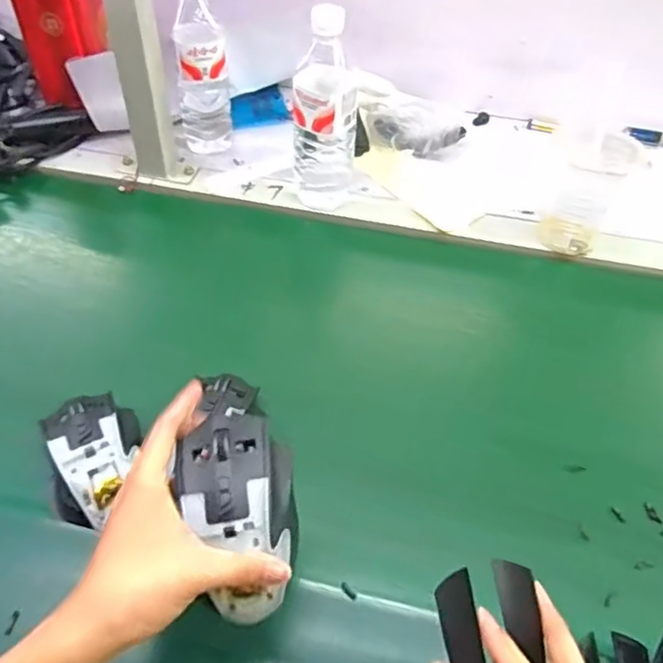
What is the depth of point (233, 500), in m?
0.367
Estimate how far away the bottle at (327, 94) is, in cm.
68.7
